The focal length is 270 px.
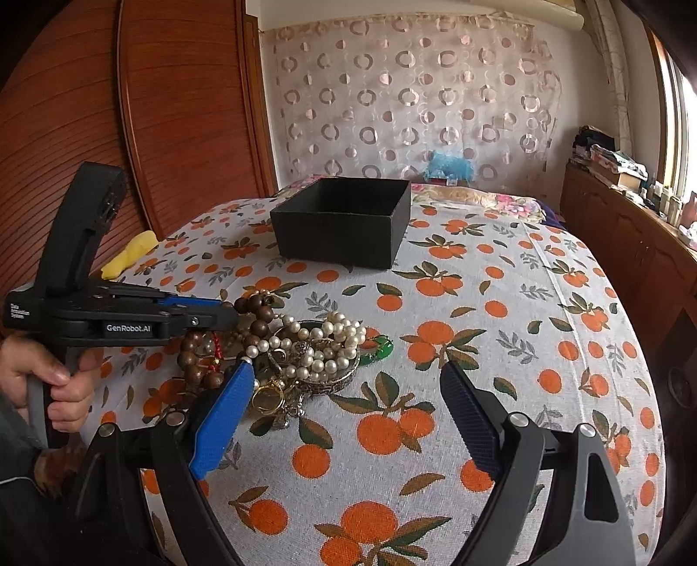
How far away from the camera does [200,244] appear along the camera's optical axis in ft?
1.188

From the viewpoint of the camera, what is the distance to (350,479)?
117 mm

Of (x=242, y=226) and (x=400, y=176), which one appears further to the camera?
(x=400, y=176)

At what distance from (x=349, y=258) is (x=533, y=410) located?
0.210 meters

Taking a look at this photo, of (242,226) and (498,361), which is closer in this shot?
(498,361)

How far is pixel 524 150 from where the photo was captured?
57.46 inches

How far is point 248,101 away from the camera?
3.427 ft

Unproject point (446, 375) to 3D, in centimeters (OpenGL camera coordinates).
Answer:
(4.2, -3.4, -10.4)

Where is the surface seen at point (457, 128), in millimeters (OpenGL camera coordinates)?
(824, 1237, -1607)

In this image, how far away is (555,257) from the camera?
0.845 feet

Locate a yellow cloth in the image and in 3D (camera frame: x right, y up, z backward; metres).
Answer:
[131, 257], at (-0.561, 0.094, -0.528)

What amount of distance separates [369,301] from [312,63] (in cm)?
228.2

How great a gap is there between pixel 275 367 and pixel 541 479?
178 millimetres

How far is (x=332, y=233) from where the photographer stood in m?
0.252

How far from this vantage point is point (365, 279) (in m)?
0.252

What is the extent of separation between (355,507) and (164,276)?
0.342m

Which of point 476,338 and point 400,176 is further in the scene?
point 400,176

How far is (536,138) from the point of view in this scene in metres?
1.359
